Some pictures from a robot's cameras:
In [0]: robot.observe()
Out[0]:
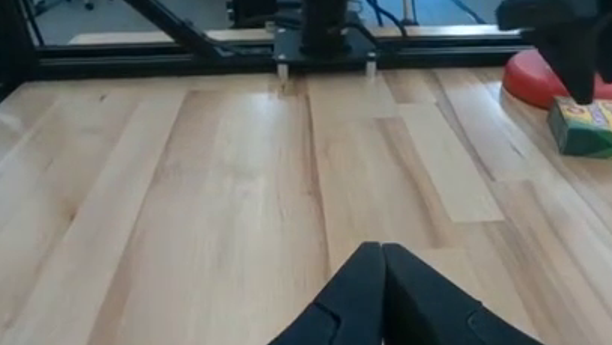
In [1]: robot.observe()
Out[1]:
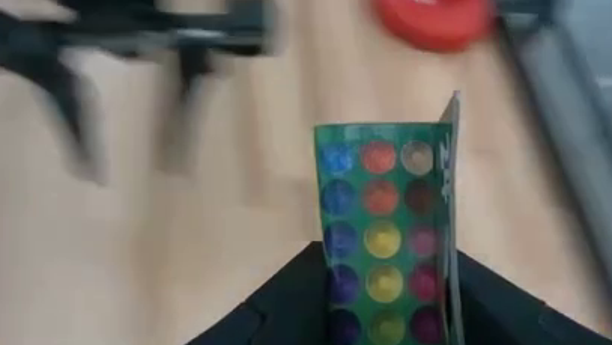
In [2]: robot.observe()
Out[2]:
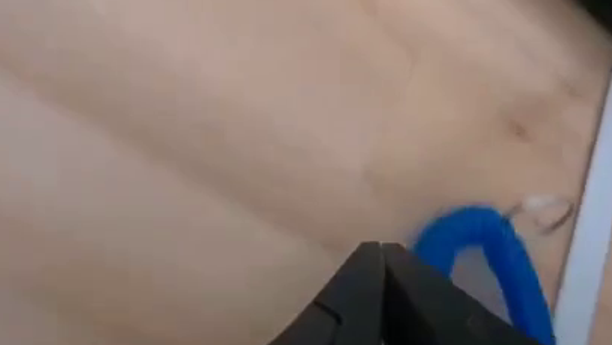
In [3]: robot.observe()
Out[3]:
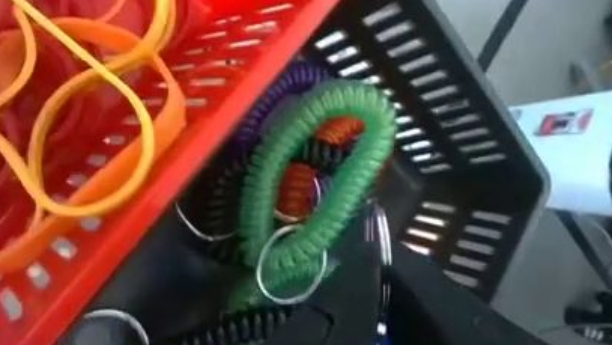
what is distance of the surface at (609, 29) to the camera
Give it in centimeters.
218.1
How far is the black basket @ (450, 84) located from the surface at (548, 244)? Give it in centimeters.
185.8
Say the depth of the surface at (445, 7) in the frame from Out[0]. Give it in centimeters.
340.9
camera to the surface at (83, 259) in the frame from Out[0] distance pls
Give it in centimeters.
33.3
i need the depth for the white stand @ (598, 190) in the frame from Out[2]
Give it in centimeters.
15.7
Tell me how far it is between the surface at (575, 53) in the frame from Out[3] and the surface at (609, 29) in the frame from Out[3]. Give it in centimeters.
35.2
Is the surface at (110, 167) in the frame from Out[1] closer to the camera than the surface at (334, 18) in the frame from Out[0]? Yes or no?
yes
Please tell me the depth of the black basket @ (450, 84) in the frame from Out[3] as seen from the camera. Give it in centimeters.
16.2
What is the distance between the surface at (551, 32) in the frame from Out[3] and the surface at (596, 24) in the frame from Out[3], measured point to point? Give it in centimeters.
38.8
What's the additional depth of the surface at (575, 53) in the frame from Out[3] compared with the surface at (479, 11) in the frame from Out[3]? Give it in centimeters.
33.7
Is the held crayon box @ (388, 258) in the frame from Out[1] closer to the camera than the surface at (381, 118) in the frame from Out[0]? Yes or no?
yes
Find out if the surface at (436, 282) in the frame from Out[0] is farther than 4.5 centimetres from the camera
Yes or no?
yes
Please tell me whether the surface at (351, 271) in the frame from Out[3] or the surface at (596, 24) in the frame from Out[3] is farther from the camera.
surface at (596, 24) in the frame from Out[3]
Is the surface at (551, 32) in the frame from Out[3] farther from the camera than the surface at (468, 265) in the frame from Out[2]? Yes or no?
yes
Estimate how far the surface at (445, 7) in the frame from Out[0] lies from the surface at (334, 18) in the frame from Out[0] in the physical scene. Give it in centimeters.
315.1
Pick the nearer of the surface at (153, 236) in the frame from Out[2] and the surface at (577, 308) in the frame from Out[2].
surface at (153, 236) in the frame from Out[2]
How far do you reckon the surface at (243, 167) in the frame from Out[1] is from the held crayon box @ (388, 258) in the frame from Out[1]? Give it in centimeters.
35.8
